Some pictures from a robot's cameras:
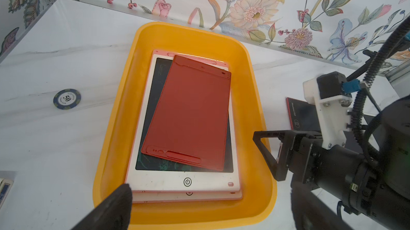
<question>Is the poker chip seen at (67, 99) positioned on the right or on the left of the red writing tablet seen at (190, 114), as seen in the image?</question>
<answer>Left</answer>
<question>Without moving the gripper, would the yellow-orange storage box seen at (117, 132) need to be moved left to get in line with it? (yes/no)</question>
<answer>No</answer>
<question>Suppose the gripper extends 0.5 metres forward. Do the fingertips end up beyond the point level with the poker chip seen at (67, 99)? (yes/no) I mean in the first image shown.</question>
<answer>Yes</answer>
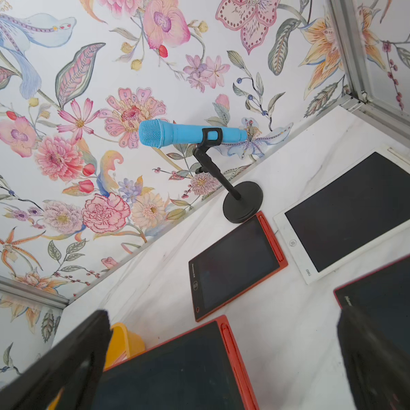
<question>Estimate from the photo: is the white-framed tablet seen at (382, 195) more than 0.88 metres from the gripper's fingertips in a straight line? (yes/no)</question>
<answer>No</answer>
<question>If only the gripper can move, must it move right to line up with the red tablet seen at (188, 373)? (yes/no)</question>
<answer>No</answer>
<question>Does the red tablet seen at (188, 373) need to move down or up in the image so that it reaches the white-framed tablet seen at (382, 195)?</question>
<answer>Up</answer>
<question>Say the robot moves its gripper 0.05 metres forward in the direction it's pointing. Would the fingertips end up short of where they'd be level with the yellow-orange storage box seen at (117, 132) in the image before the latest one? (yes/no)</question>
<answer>Yes</answer>
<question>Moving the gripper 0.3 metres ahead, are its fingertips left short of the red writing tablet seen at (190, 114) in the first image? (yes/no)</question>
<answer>No</answer>
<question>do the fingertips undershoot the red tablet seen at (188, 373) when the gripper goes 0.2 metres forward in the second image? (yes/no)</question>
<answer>No</answer>
